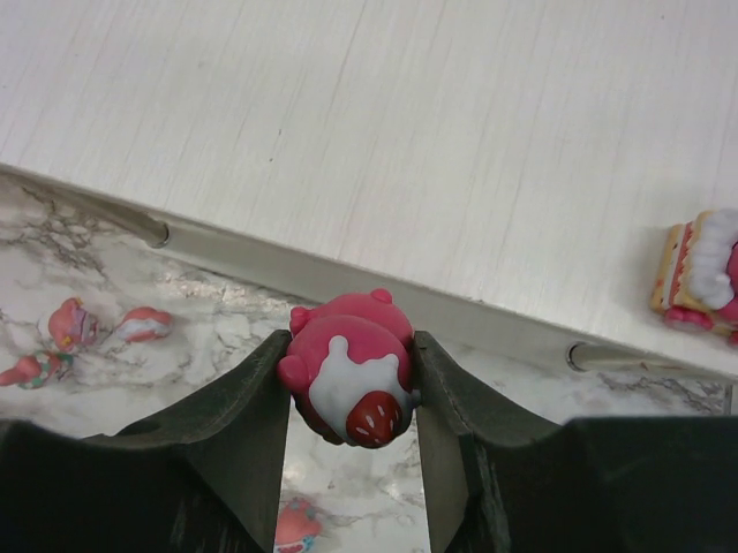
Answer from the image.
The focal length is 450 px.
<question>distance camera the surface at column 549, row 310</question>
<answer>Estimated at 7.2 inches.</answer>
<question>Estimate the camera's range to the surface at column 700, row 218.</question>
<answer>6.5 inches from the camera.</answer>
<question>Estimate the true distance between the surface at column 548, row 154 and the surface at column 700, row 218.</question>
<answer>About 2.4 inches apart.</answer>
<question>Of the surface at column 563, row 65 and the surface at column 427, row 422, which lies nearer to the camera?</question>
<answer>The surface at column 427, row 422 is closer to the camera.</answer>
